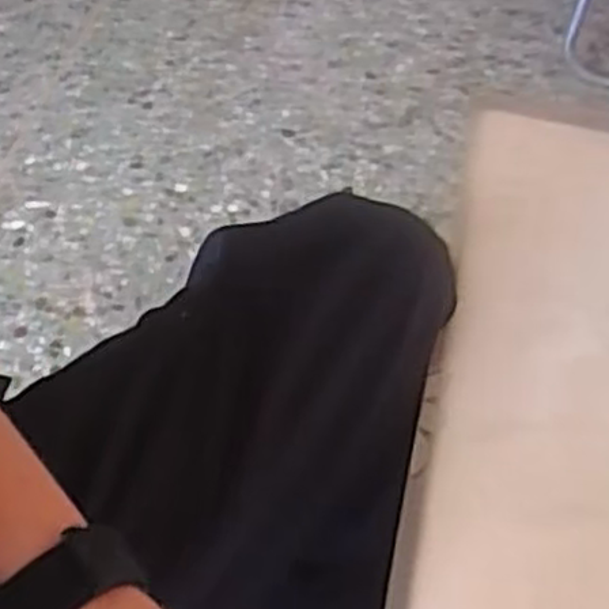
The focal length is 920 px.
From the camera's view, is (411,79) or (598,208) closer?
(598,208)

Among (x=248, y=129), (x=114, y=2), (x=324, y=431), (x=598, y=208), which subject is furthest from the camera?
(x=114, y=2)

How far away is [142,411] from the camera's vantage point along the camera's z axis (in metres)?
0.472

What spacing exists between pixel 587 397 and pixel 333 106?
2.524 ft

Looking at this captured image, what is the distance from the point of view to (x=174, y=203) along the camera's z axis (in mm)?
1091

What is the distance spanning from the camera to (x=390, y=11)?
1356mm

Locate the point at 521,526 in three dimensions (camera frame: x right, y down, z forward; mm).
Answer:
(96, 99, 474)

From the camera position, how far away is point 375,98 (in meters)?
1.235

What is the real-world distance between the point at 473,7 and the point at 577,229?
0.893 meters

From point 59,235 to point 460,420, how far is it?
2.153ft

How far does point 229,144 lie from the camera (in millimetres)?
1150

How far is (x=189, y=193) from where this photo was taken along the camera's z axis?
1102 mm

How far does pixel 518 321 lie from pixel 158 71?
817mm

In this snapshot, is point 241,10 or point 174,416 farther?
point 241,10

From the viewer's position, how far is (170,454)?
1.496 ft

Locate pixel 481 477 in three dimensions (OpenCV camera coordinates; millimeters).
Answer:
(81, 79, 484)

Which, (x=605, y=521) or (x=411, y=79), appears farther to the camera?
(x=411, y=79)

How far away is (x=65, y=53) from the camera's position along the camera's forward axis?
1222 millimetres

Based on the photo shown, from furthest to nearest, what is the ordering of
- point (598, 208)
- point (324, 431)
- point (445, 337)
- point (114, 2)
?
point (114, 2) > point (598, 208) > point (445, 337) > point (324, 431)

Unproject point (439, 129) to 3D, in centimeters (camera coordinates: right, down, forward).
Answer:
(17.0, -22.5, 120.1)

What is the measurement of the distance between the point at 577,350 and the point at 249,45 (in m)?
0.854

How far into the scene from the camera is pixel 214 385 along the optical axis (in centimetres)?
45.9

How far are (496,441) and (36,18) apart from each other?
1.029 metres
